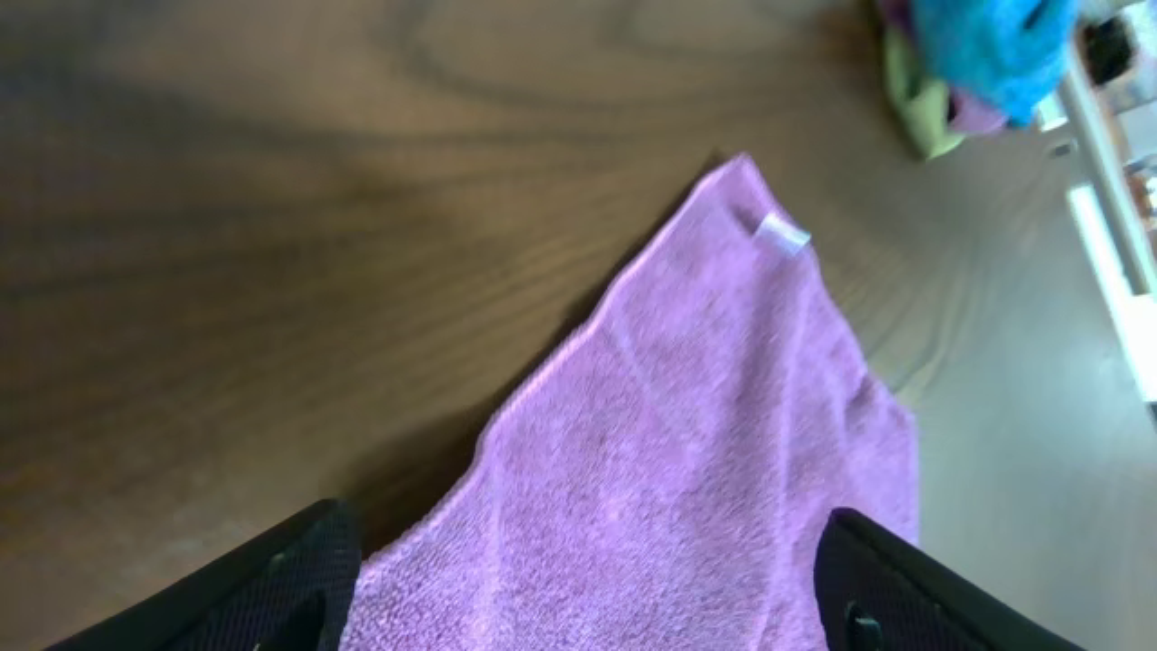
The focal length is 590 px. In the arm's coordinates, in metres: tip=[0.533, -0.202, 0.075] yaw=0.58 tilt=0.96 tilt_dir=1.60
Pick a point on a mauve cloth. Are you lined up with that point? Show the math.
Mauve cloth: pixel (705, 424)
Spot straight below the gripper: (418, 528)
Error right in the image ≈ 0.115 m
Error up in the image ≈ 0.038 m
Image right, in the arm's axes = (cos(yaw), sin(yaw)) = (cos(0.58), sin(0.58)) = (0.836, 0.548)
Image up, in the arm's axes = (-sin(yaw), cos(yaw)) = (-0.548, 0.836)
Move = error right × image right + error up × image up = 0.115 × (0.836, 0.548) + 0.038 × (-0.548, 0.836) = (0.075, 0.095) m
New position = tip + move = (0.533, -0.202) + (0.075, 0.095) = (0.608, -0.107) m
Length of the move = √(0.075² + 0.095²) = 0.121 m
Lined up (within 0.02 m)? 0.121 ≥ 0.02, so no
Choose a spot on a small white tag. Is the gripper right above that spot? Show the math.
Small white tag: pixel (778, 228)
Spot straight below the gripper: (418, 528)
Error right in the image ≈ 0.159 m
Error up in the image ≈ 0.131 m
Image right, in the arm's axes = (cos(yaw), sin(yaw)) = (cos(0.58), sin(0.58)) = (0.836, 0.548)
Image up, in the arm's axes = (-sin(yaw), cos(yaw)) = (-0.548, 0.836)
Move = error right × image right + error up × image up = 0.159 × (0.836, 0.548) + 0.131 × (-0.548, 0.836) = (0.061, 0.197) m
New position = tip + move = (0.533, -0.202) + (0.061, 0.197) = (0.594, -0.005) m
Length of the move = √(0.061² + 0.197²) = 0.206 m
Lined up (within 0.02 m)? 0.206 ≥ 0.02, so no
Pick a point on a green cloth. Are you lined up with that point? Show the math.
Green cloth: pixel (917, 91)
Spot straight below the gripper: (418, 528)
Error right in the image ≈ 0.336 m
Error up in the image ≈ 0.294 m
Image right, in the arm's axes = (cos(yaw), sin(yaw)) = (cos(0.58), sin(0.58)) = (0.836, 0.548)
Image up, in the arm's axes = (-sin(yaw), cos(yaw)) = (-0.548, 0.836)
Move = error right × image right + error up × image up = 0.336 × (0.836, 0.548) + 0.294 × (-0.548, 0.836) = (0.120, 0.430) m
New position = tip + move = (0.533, -0.202) + (0.120, 0.430) = (0.653, 0.228) m
Length of the move = √(0.120² + 0.430²) = 0.446 m
Lined up (within 0.02 m)? 0.446 ≥ 0.02, so no
